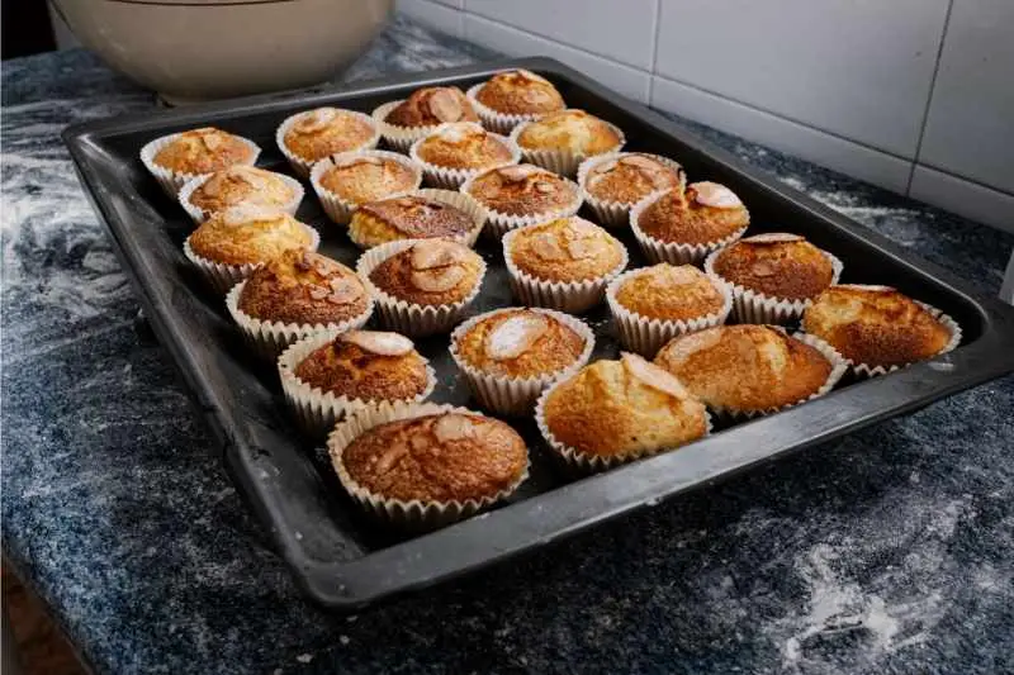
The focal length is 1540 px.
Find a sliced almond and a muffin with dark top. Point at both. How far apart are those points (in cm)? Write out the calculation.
Sliced almond: pixel (515, 336), depth ~ 62.7 cm
Muffin with dark top: pixel (879, 327), depth ~ 61.0 cm
Difference across the image ~ 14.4 cm
Depth difference = 62.7 - 61.0 = 1.7 cm
Distance = sqrt(difference across the image**2 + depth difference**2) = sqrt(14.4**2 + 1.7**2) = 14.5 cm
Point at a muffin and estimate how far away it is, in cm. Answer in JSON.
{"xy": [426, 464], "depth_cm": 54.6}
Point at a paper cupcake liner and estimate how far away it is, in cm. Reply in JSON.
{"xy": [592, 460], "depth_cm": 56.9}
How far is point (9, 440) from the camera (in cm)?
60.9
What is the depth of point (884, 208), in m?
0.791
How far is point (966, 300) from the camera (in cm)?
60.7
